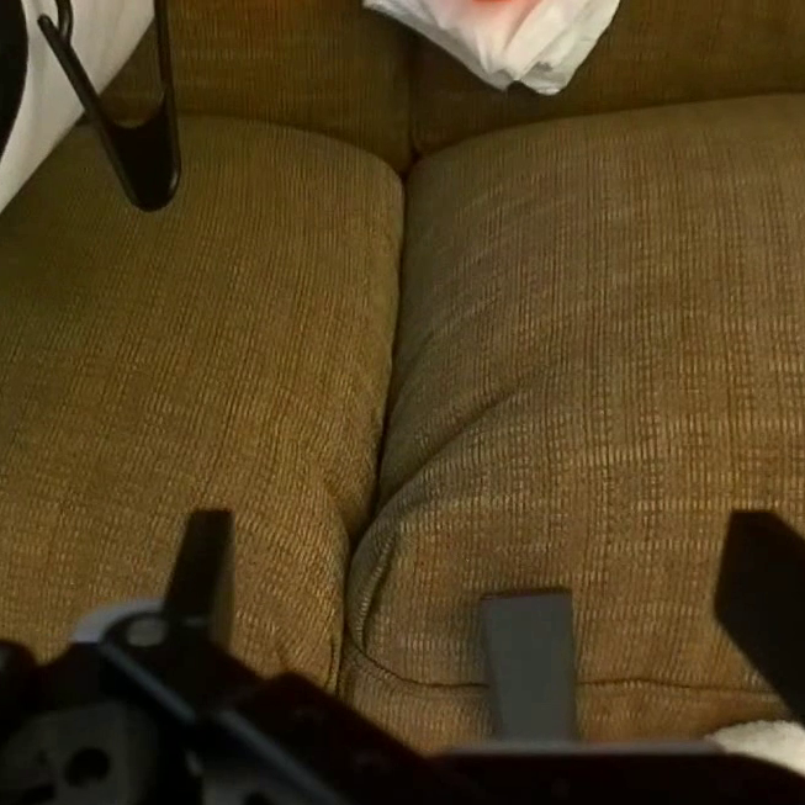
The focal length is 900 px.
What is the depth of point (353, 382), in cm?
58.0
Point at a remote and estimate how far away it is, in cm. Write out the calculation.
Pixel: (533, 653)
Edge pixels: (484, 672), (575, 666)
Span in the image = sqrt((575 - 484)^2 + (672 - 666)^2) = 91 px
True span: about 4.8 cm
Depth = focal length * true span / span in the image = 900 * 4.8 / 91 = 47.5 cm
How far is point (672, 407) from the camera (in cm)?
50.0
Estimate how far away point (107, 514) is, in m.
0.51
